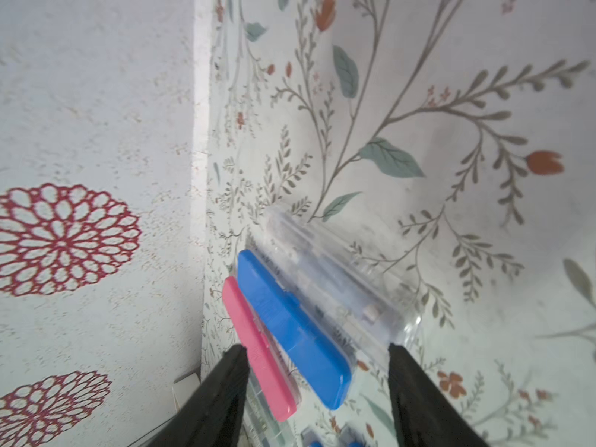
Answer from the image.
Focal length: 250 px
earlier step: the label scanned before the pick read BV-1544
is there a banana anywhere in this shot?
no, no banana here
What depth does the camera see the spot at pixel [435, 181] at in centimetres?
It's 11.2 cm away.
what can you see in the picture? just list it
clear case-like item, blue item, pink item, dark gripper fingers, leafy patterned surface, white area with red lacy designs
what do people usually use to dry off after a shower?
a towel
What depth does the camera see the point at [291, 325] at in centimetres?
I'd estimate 20.9 cm.
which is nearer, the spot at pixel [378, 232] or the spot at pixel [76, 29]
the spot at pixel [378, 232]
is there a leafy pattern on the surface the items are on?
yes, it's printed with leaves and small flowers.
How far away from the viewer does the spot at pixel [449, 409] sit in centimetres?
Somewhere near 6.3 cm.
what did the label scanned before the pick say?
the label read BV-1544.
